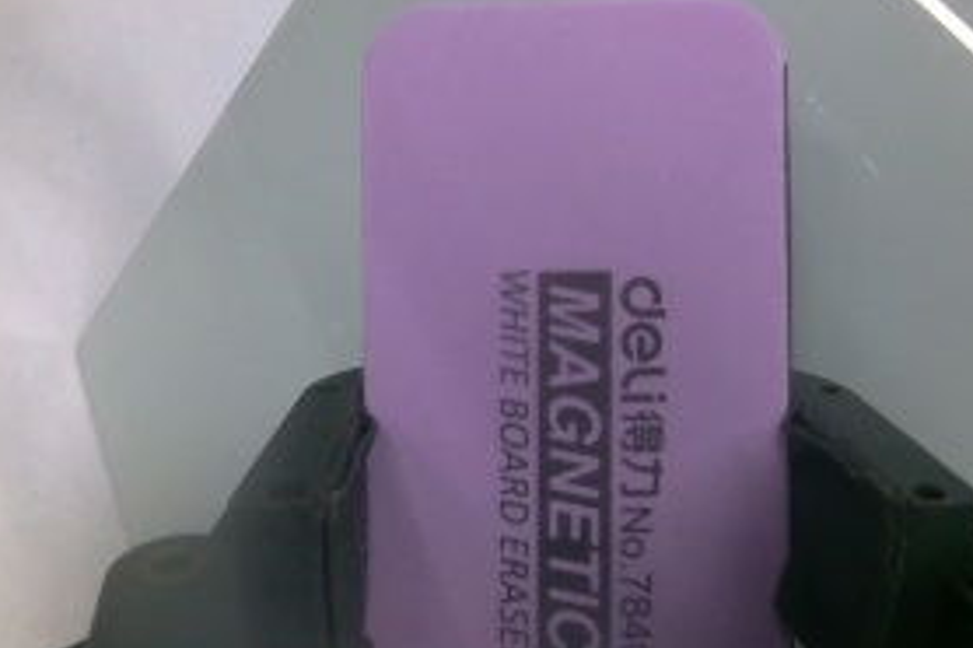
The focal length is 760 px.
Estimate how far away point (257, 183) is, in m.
0.183
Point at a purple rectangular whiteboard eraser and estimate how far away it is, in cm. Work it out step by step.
Position in the image: (575, 124)
Endpoints: (369, 397), (785, 397)
Apparent size = 785 - 369 = 416 px
True size ≈ 4.8 cm
Distance from the camera = focal length × true size / apparent size = 760 × 4.8 / 416 = 8.8 cm
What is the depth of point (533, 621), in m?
0.088
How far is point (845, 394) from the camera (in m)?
0.088
